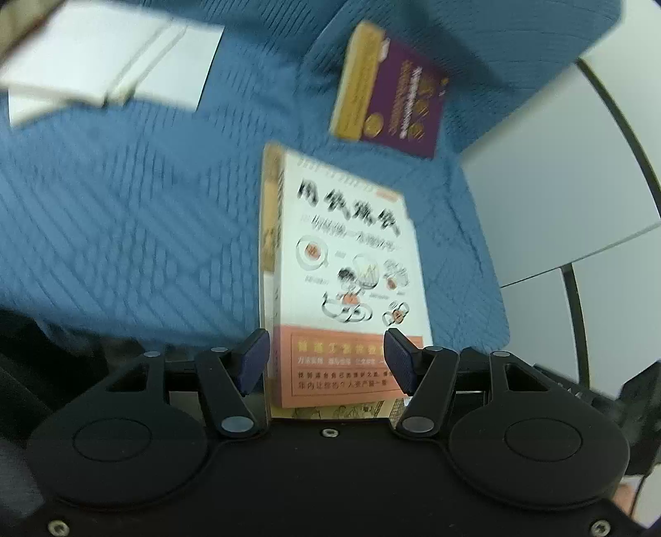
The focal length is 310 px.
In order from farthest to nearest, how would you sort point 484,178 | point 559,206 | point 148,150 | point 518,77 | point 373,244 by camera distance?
point 484,178, point 559,206, point 518,77, point 373,244, point 148,150

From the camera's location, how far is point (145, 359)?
0.081 meters

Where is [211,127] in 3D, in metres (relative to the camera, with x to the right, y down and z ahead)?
(-0.121, -0.132, 0.267)

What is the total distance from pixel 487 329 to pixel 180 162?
18.33 inches

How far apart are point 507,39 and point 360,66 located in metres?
0.251

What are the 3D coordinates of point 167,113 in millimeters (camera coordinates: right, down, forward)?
(-161, -142, 241)

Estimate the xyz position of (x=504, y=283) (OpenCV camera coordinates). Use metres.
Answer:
(0.356, 0.051, 0.558)

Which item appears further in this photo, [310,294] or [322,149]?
[322,149]

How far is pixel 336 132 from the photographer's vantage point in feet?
1.197

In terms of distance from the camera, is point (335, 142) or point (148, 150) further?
point (335, 142)

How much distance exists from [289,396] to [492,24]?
52.0 cm

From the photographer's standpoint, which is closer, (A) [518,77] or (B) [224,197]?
(B) [224,197]

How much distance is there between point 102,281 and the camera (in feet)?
0.534

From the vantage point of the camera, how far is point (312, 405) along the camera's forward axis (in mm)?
205

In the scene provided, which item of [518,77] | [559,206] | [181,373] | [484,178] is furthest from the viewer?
[484,178]

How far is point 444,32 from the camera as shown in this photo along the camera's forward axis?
324mm

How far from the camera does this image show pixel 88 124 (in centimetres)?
18.7

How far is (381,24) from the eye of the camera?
31.0 cm

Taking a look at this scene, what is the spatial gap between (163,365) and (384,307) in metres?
0.232

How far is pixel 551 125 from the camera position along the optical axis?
1.484 feet

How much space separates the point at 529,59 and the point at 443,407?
0.544 m

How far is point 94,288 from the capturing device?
15.7cm

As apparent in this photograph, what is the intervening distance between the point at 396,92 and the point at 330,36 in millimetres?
122
